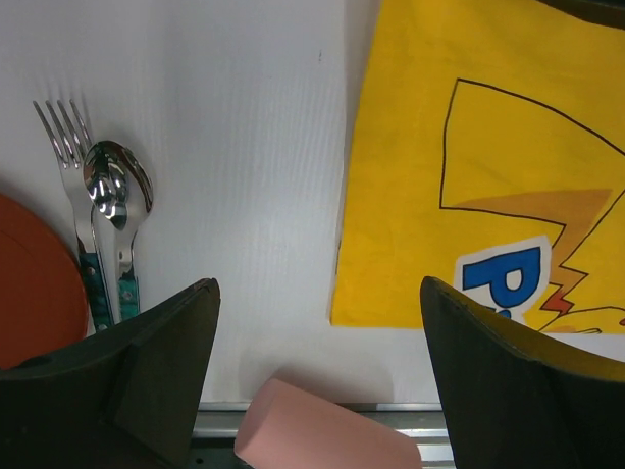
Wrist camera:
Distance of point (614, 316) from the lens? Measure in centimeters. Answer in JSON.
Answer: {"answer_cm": 33.7}
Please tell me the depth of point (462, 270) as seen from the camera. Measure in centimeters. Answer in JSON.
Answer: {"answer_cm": 30.9}
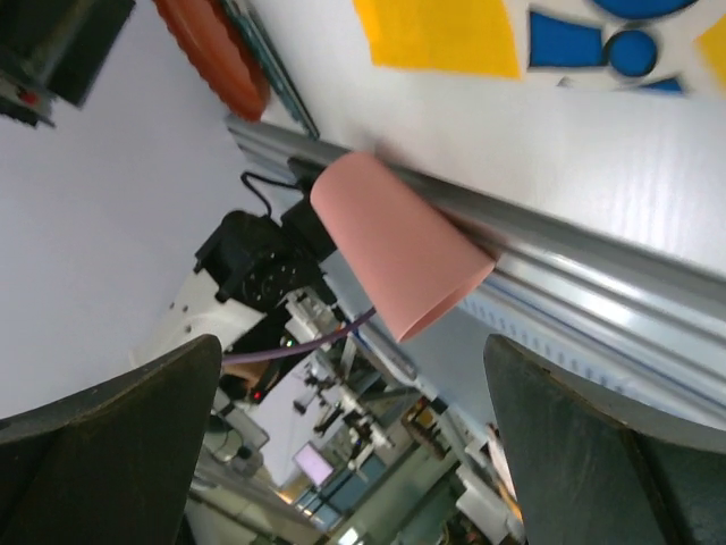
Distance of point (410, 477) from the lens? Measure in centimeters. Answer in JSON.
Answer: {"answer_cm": 376.9}
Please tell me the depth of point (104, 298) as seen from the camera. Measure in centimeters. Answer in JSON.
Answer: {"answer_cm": 65.6}
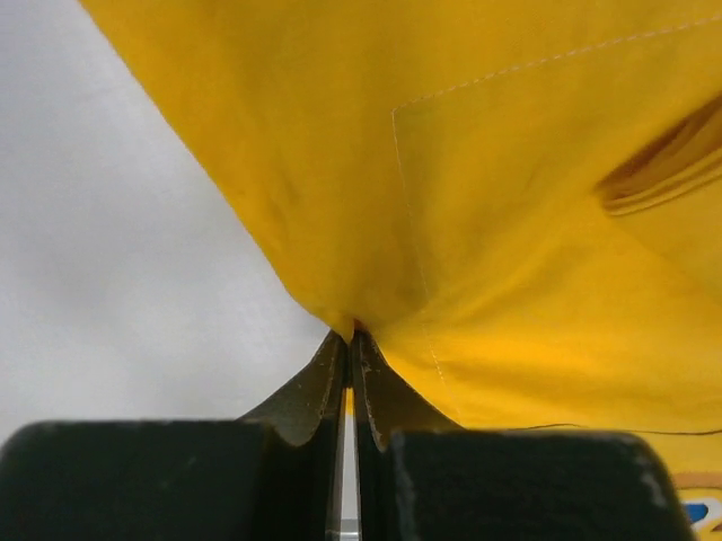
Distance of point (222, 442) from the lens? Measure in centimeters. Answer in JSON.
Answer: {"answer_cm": 3.3}
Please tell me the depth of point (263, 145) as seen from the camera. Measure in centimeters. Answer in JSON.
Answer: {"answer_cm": 10.6}
